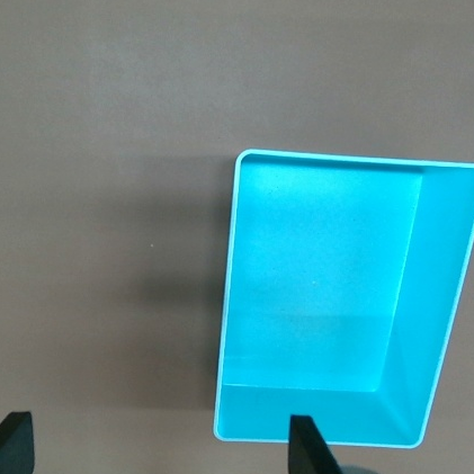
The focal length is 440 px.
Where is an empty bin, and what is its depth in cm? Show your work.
Position in the image: (328, 422)
Edge pixels: (339, 444), (362, 158)
Size in the image = sqrt((362 - 339)^2 + (444 - 158)^2) = 287 px
Physical size: about 33.1 cm
Distance from the camera = focal length * physical size / size in the image = 440 * 33.1 / 287 = 50.7 cm
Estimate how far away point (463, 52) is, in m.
0.47
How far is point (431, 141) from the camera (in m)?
0.49
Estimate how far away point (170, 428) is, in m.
0.60
